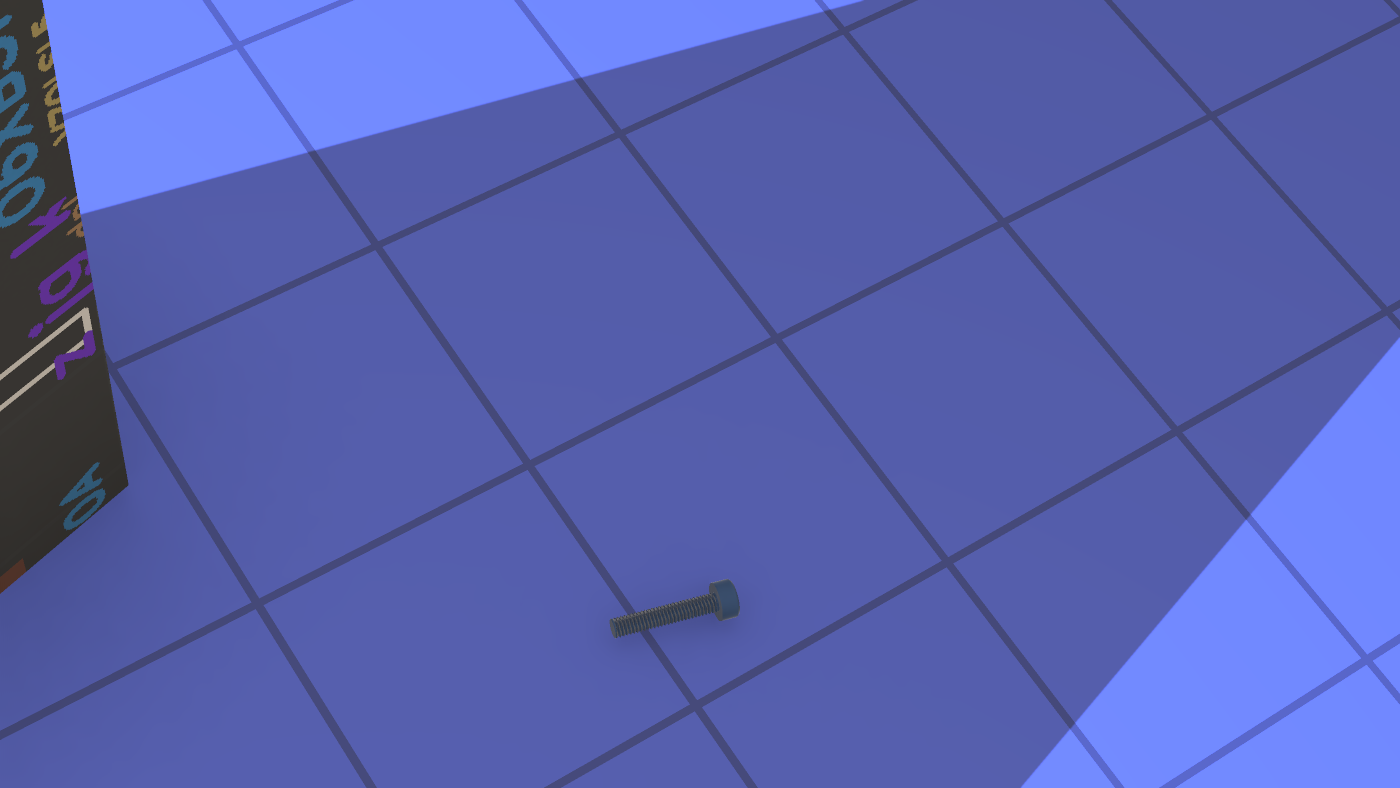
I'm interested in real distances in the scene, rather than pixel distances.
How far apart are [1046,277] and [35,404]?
0.531ft

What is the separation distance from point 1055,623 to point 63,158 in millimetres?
159

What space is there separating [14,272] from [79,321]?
0.021 meters

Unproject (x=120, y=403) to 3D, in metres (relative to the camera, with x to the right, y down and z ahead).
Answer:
(-0.086, 0.001, 0.359)

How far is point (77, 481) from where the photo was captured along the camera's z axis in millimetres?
338

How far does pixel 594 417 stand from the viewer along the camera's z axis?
0.367 m

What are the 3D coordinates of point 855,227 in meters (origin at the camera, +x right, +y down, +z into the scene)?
(0.025, -0.027, 0.391)

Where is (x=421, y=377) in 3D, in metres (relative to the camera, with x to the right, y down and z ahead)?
(-0.042, -0.002, 0.367)

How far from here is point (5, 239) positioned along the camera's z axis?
0.284 metres

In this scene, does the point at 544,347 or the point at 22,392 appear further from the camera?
the point at 544,347

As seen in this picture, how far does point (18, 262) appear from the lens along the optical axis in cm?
28.9

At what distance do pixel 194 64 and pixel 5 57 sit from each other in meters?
0.133

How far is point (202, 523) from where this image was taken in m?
0.350

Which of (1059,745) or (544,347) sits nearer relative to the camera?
(1059,745)

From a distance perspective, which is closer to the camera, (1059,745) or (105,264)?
(1059,745)

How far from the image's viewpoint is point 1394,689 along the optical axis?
14.12 inches

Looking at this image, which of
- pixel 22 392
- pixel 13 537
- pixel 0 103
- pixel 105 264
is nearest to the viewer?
pixel 0 103

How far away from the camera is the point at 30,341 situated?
30.3 cm

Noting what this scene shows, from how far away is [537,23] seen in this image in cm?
40.5

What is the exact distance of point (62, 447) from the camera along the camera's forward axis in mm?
328

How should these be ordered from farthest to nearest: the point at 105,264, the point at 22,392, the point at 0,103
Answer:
the point at 105,264 > the point at 22,392 > the point at 0,103

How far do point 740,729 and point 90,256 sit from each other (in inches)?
4.86
